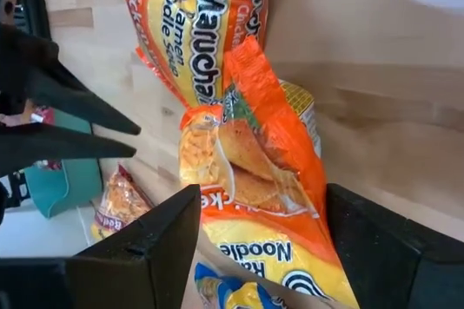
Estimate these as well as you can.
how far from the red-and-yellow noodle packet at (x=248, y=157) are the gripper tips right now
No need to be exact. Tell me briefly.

The red-and-yellow noodle packet at (x=248, y=157) sits 2 centimeters from the gripper's fingertips.

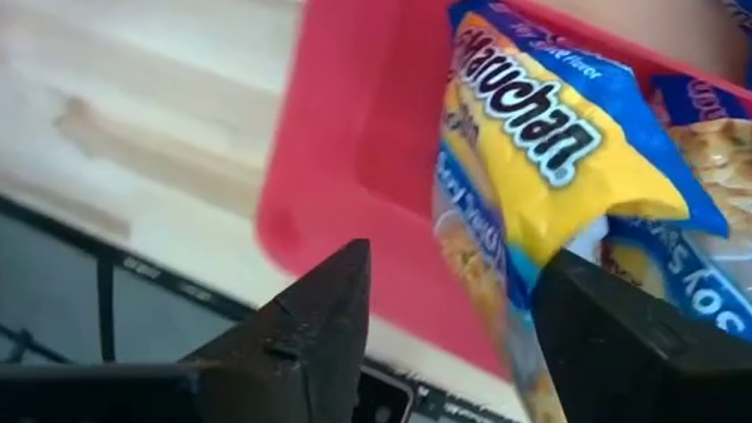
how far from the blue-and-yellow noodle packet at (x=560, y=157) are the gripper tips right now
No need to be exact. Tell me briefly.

The blue-and-yellow noodle packet at (x=560, y=157) sits 3 centimeters from the gripper's fingertips.

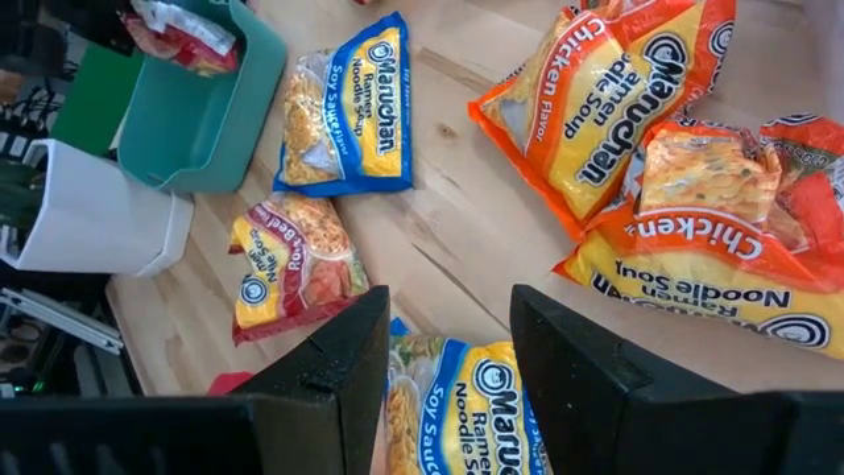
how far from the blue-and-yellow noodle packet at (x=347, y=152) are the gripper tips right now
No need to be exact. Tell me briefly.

The blue-and-yellow noodle packet at (x=347, y=152) sits 25 centimeters from the gripper's fingertips.

